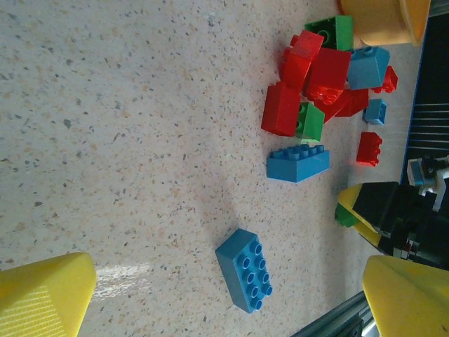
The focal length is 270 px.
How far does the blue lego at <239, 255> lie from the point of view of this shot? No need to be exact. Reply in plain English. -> The blue lego at <239, 255> appears at a camera distance of 8 in.
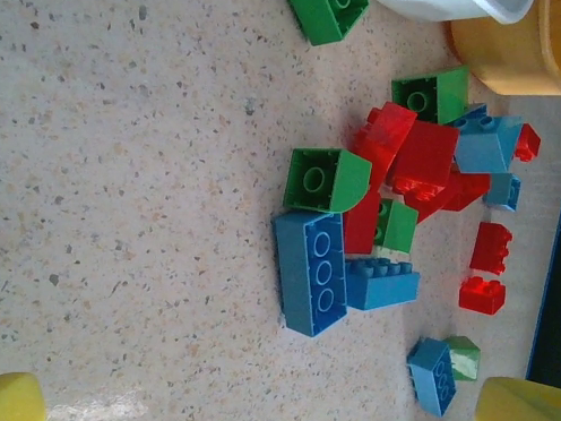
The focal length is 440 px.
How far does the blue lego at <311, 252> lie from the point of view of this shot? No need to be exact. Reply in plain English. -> The blue lego at <311, 252> appears at a camera distance of 9 in.
